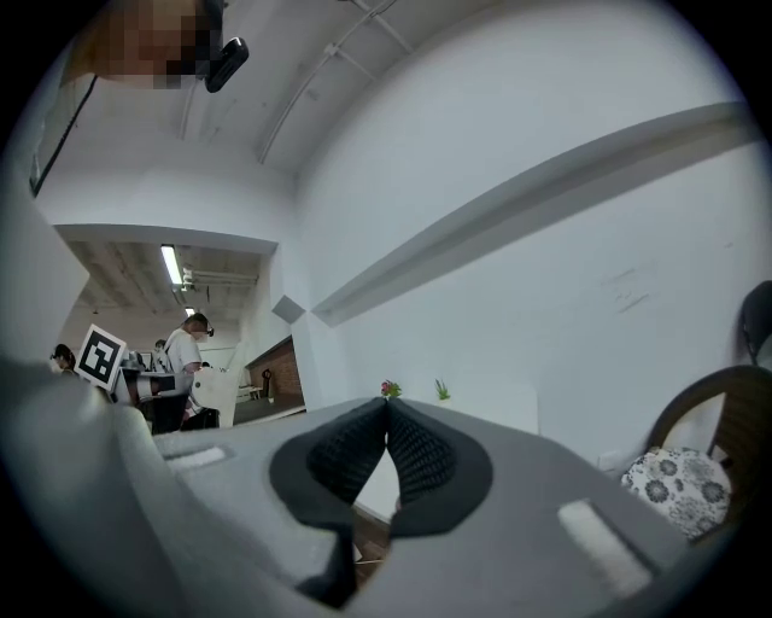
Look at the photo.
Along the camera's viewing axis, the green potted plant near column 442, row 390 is 0.73 meters out.
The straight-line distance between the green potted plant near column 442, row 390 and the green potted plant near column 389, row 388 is 0.29 meters.
